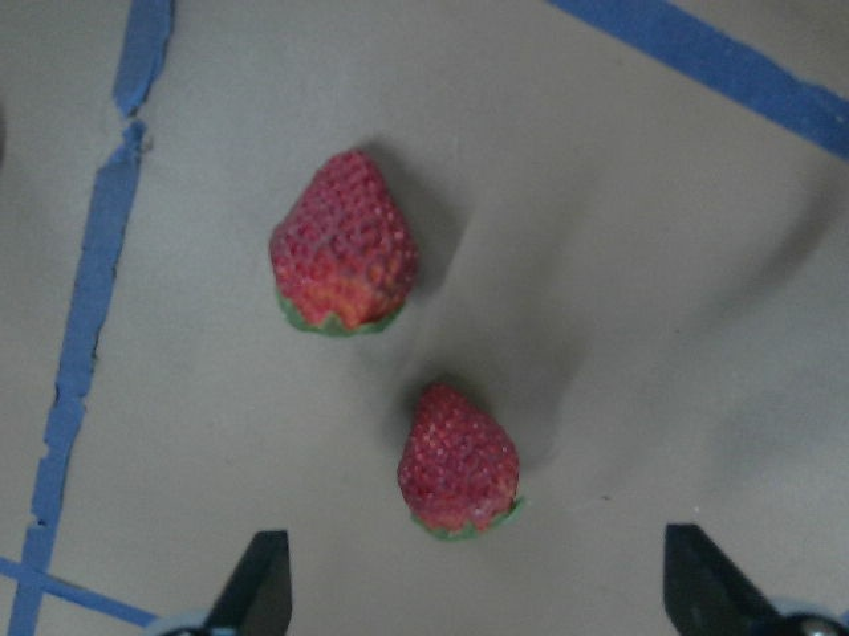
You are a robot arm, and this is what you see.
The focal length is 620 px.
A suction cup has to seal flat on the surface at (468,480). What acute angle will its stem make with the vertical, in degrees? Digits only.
39
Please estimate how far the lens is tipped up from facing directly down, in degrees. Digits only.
28
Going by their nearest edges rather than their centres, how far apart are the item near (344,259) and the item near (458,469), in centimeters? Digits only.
2.9
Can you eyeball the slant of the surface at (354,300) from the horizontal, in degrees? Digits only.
14
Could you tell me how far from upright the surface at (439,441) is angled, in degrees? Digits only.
38
